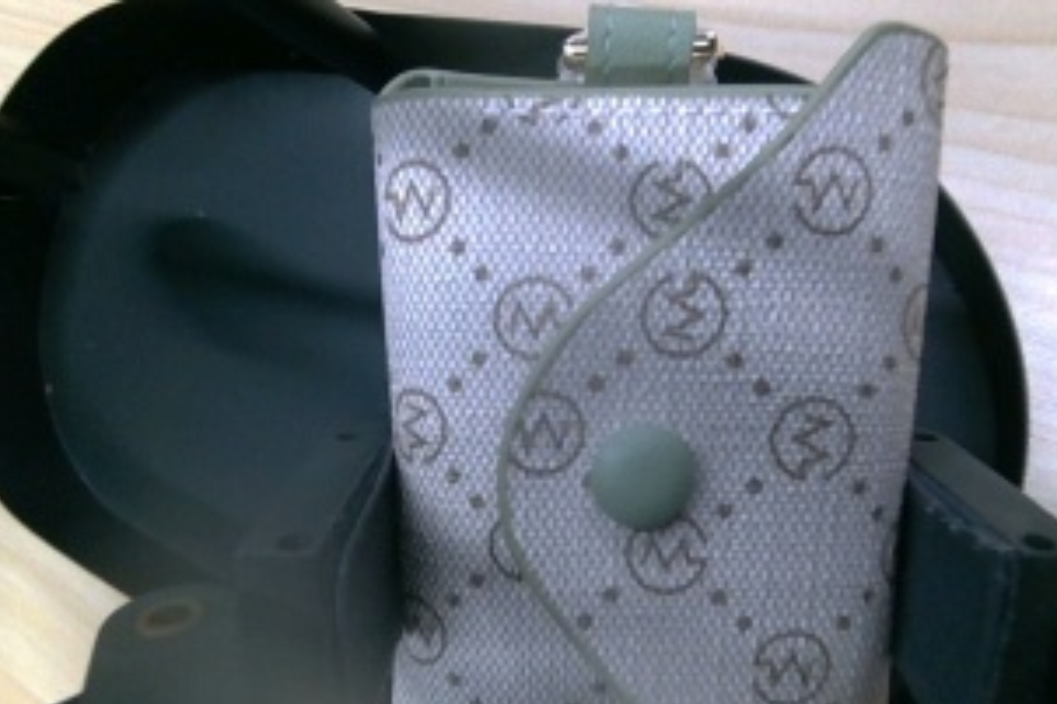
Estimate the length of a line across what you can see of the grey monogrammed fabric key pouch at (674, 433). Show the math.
Physical size ≈ 5.2 cm
Endpoints: (394, 438), (908, 430)
Size in pixels = sqrt((908 - 394)^2 + (438 - 430)^2) = 514 px
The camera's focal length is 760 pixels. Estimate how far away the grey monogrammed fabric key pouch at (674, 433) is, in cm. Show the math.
Depth = focal length * physical size / size in pixels = 760 * 5.2 / 514 = 7.7 cm
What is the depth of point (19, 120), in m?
0.226
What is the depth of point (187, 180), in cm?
23.1
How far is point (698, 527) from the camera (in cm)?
7.6
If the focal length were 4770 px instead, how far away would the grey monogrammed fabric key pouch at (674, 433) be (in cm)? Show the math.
Depth = focal length * physical size / size in pixels = 4770 * 5.2 / 514 = 48.3 cm
